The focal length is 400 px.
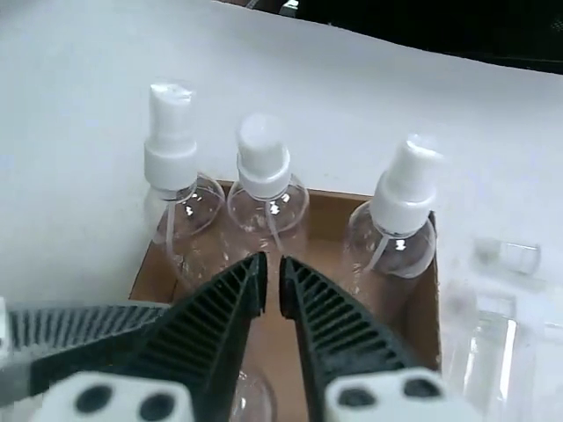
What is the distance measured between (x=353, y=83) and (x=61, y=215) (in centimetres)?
29.6

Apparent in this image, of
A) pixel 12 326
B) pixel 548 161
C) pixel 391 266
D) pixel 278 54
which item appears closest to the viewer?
pixel 12 326

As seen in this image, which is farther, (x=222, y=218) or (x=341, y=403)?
(x=222, y=218)

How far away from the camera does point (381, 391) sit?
79 millimetres

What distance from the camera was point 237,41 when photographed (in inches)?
17.51

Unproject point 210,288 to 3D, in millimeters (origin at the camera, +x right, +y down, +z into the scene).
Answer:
(-22, 22, 114)

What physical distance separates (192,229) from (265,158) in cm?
6.9

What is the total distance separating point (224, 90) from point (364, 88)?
0.465 ft

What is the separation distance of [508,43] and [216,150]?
1.188 feet

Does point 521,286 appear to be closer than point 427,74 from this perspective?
Yes

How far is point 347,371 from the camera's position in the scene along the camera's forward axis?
86 mm

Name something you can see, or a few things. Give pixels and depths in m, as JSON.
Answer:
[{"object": "cardboard box", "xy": [327, 231], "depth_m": 0.287}, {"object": "white bench", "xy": [79, 106], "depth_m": 0.385}]

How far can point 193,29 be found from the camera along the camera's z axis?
1.499 feet

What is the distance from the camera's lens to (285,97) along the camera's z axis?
1.299 feet

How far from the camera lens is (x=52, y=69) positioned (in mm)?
416

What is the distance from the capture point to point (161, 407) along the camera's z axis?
72mm

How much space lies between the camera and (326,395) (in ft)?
0.260

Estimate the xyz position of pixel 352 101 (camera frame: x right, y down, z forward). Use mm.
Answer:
(65, -109, 393)
